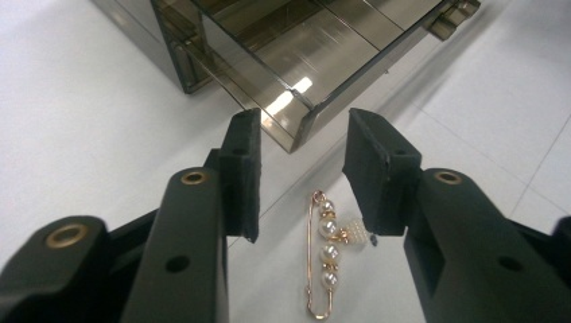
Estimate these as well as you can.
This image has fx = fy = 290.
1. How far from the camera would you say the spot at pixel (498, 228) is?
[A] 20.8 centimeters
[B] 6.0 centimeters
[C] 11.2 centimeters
[B] 6.0 centimeters
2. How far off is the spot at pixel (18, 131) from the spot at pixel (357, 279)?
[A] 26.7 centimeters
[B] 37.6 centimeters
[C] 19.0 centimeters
[C] 19.0 centimeters
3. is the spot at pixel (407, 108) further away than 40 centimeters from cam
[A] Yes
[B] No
[B] No
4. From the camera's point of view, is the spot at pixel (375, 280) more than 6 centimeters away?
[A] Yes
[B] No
[A] Yes
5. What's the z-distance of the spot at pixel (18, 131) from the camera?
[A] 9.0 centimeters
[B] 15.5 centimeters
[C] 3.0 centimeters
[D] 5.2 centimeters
[B] 15.5 centimeters
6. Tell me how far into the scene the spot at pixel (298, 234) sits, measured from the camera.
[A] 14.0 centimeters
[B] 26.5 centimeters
[A] 14.0 centimeters
